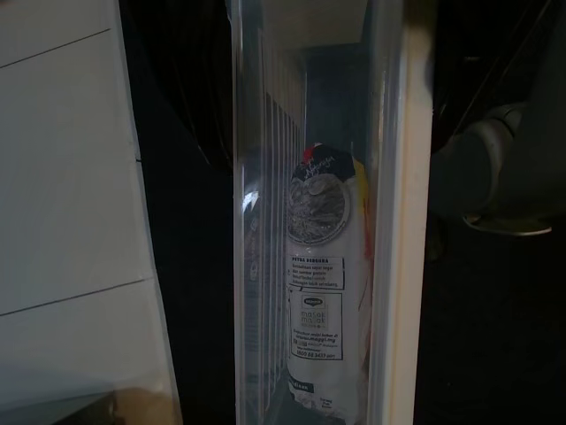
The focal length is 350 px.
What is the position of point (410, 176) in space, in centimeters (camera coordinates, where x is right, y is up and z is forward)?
(3.2, 1.0, 8.9)

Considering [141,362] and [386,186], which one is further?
[141,362]

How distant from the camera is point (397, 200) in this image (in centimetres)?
9.3

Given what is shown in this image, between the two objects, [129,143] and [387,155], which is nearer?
[387,155]

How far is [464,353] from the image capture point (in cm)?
57.0

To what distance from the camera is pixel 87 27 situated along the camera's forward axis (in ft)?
2.74

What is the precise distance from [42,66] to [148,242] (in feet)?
1.84

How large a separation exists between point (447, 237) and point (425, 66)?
569 mm

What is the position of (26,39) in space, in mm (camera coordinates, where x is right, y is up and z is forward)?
(-646, 447, 879)

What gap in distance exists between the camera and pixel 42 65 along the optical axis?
34.50 inches

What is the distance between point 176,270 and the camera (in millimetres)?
700

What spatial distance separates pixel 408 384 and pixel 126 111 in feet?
2.74

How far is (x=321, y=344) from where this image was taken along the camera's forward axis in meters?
0.12

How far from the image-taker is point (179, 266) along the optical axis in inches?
27.53

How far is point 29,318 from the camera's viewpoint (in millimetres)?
792

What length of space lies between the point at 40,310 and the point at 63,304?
67 mm

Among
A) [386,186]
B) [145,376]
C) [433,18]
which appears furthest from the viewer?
[145,376]

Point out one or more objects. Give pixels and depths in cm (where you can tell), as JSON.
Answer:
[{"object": "white labelled carton", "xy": [326, 275], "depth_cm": 12.0}, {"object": "clear fridge door shelf", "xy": [389, 222]}]
